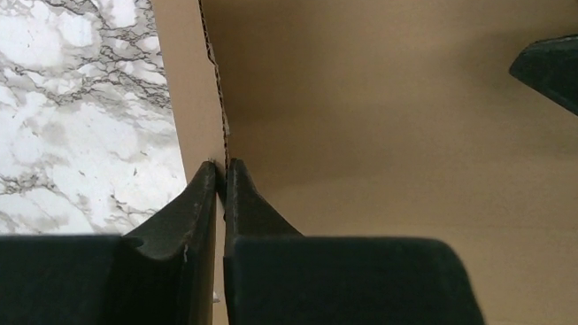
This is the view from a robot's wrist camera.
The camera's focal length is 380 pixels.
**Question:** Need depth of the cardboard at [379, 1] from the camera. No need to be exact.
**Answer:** The cardboard at [379, 1] sits 192 mm from the camera.

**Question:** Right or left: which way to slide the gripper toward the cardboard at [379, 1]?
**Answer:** In the photo, the cardboard at [379, 1] is found to the right of the gripper.

